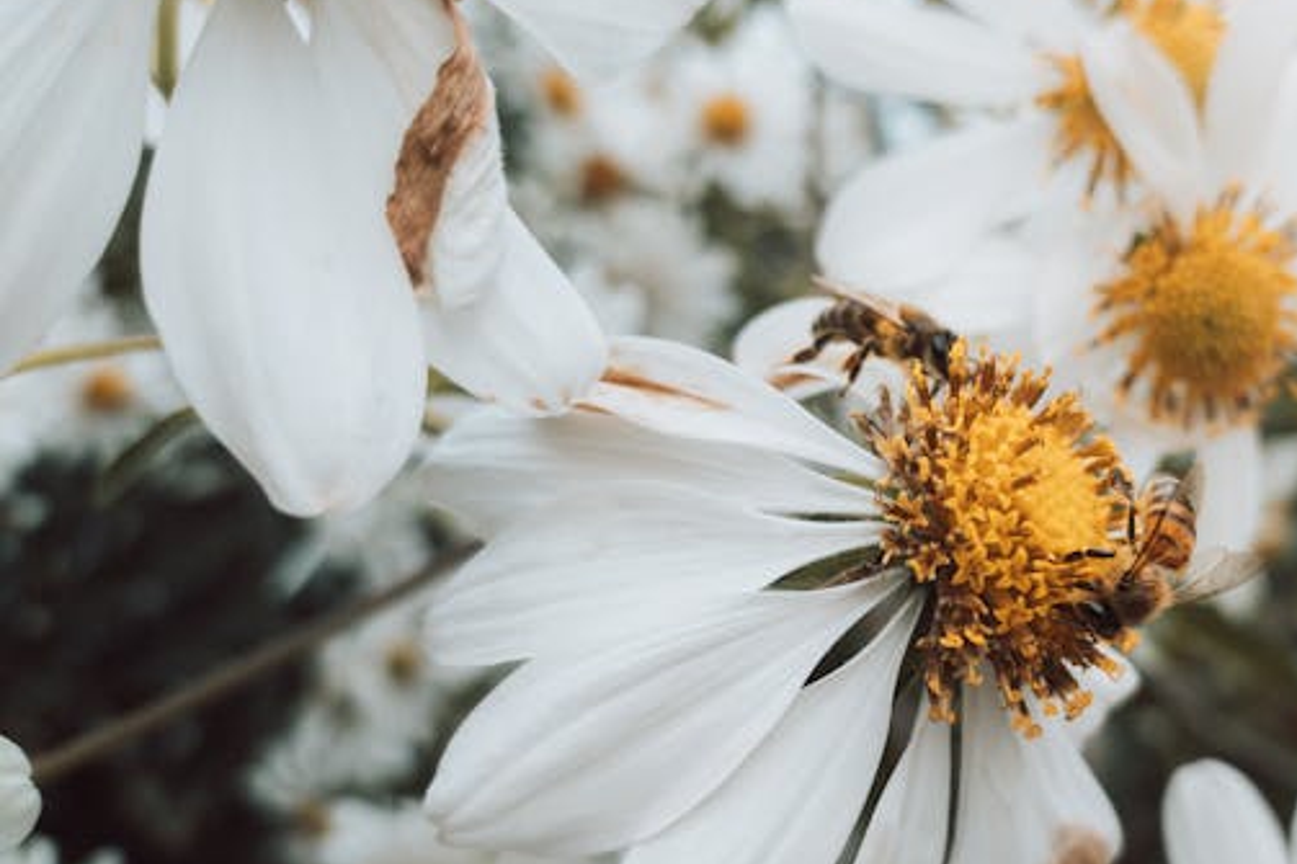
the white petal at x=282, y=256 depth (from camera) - 142 millimetres
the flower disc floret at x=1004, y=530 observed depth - 167 millimetres
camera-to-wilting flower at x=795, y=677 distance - 158 millimetres
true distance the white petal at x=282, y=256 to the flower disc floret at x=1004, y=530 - 50 millimetres
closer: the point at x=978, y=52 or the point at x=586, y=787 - the point at x=586, y=787
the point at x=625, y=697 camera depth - 148 millimetres
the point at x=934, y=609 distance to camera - 169 millimetres
